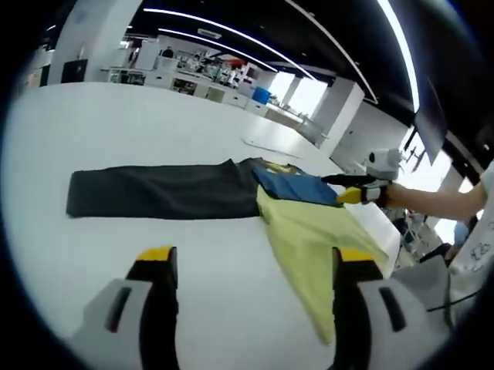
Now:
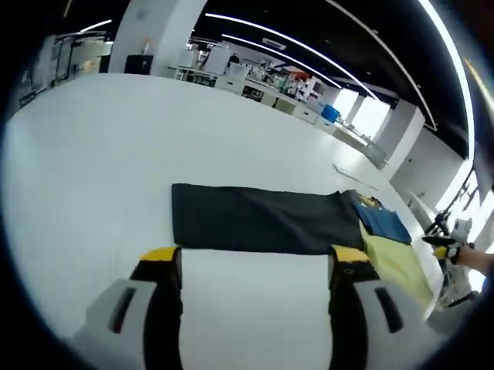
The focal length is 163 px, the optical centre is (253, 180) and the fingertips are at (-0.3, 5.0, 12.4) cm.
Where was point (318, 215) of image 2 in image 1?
[194, 182]
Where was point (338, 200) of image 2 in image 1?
[230, 167]
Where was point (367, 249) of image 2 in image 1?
[261, 211]
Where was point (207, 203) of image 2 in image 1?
[94, 183]
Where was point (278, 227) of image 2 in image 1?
[148, 196]
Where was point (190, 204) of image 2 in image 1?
[82, 185]
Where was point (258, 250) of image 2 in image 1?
[127, 216]
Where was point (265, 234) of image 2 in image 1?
[135, 202]
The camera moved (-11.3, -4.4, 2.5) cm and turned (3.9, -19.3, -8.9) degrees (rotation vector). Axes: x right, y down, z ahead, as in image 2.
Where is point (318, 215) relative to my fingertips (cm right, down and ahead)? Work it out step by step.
In image 1: (194, 182)
Lens distortion: too large to triangulate
Estimated depth ≈ 26.0 cm
Right of the camera ≈ 11.1 cm
Down from the camera ≈ 6.0 cm
From the fingertips = (right, down, depth) - fingertips = (11.1, 6.0, 26.0) - (-0.3, 5.0, 12.4) = (11.4, 1.0, 13.6) cm
Between the fingers? no
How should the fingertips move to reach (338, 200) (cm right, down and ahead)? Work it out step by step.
In image 1: (230, 167)
Lens distortion: too large to triangulate
Estimated depth ≈ 31.8 cm
Right of the camera ≈ 18.4 cm
Down from the camera ≈ 4.3 cm
From the fingertips = (right, down, depth) - fingertips = (18.4, 4.3, 31.8) - (-0.3, 5.0, 12.4) = (18.7, -0.7, 19.4) cm
Between the fingers? no
